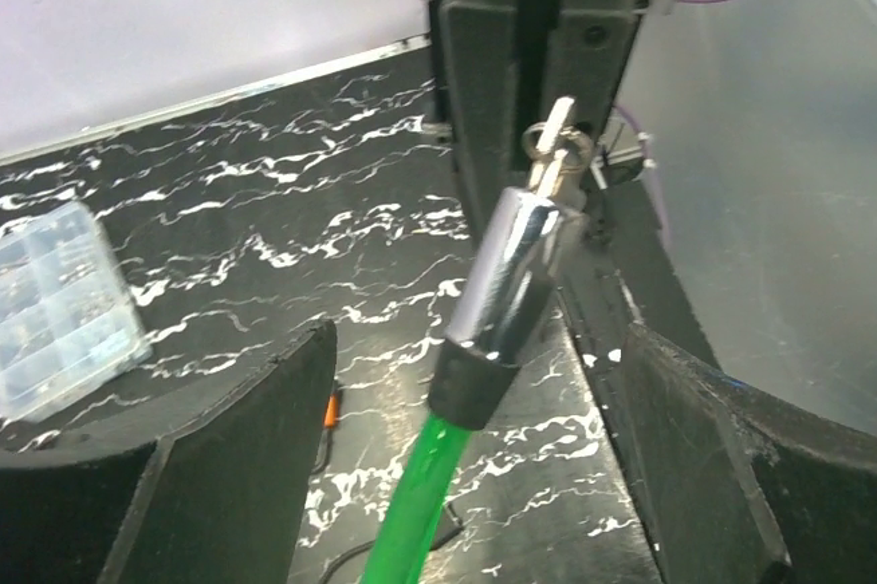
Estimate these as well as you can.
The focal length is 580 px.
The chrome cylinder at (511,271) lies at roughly 5 inches from the camera.
